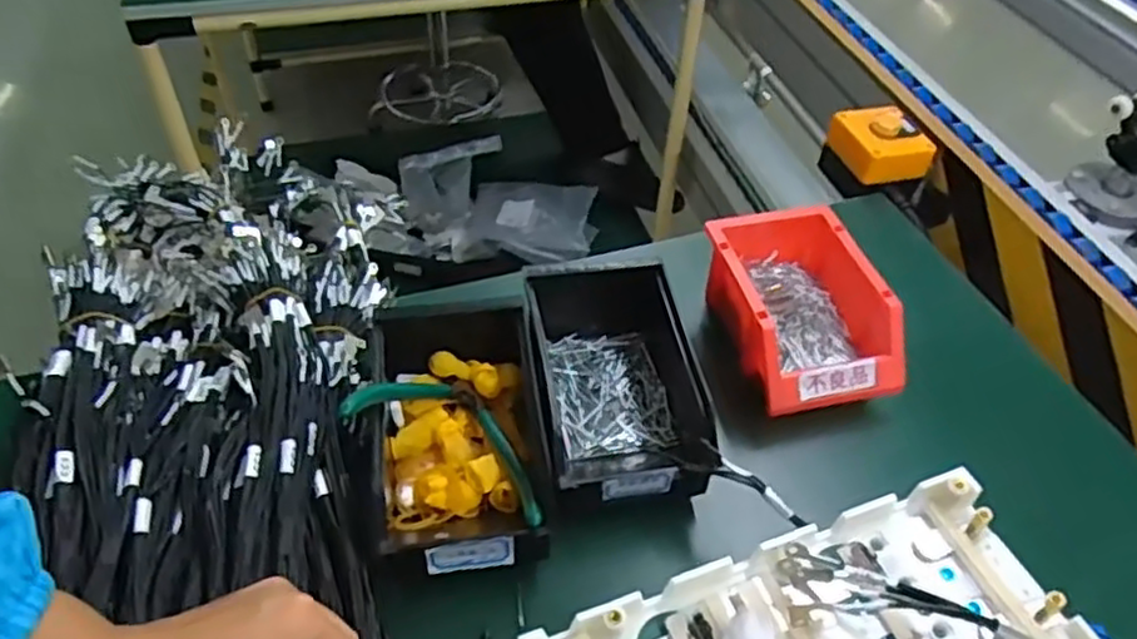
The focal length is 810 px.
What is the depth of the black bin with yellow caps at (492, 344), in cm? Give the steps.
Opposite edges: (466, 302), (466, 541)
True size ≈ 15.6 cm
Size in pixels = 541 - 302 = 239 px
Depth = focal length × true size / size in pixels = 810 × 15.6 / 239 = 52.9 cm
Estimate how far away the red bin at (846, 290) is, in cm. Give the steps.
Opposite edges: (805, 207), (805, 411)
True size ≈ 15.7 cm
Size in pixels = 411 - 207 = 204 px
Depth = focal length × true size / size in pixels = 810 × 15.7 / 204 = 62.3 cm
